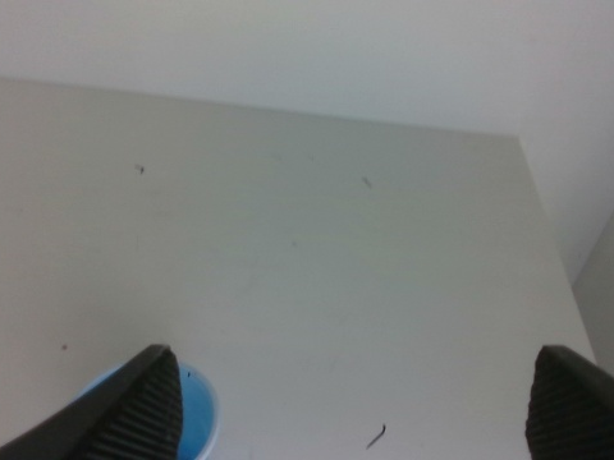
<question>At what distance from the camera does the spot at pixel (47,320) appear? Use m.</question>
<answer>0.401 metres</answer>
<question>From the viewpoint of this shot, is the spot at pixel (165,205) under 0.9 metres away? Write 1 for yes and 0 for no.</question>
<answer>1</answer>
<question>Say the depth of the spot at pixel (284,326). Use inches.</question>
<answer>16.3 inches</answer>
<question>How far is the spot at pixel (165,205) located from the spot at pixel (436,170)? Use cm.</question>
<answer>26.5 centimetres</answer>
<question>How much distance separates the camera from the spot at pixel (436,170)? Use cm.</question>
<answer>57.5 centimetres</answer>
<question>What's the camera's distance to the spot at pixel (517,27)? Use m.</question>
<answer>0.560 metres</answer>
